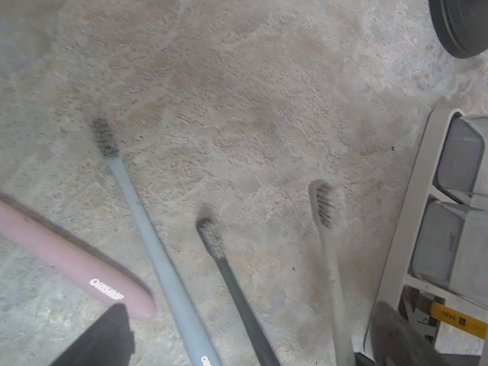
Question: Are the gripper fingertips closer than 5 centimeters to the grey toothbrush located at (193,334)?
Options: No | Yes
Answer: No

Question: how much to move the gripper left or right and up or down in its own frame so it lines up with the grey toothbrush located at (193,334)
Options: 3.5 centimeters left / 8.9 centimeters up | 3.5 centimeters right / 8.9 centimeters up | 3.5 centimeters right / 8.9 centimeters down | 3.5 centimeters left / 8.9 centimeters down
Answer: 3.5 centimeters left / 8.9 centimeters down

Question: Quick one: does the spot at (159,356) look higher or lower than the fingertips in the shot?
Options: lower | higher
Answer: lower

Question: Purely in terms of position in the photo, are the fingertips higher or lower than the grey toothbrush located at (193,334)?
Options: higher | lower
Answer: higher

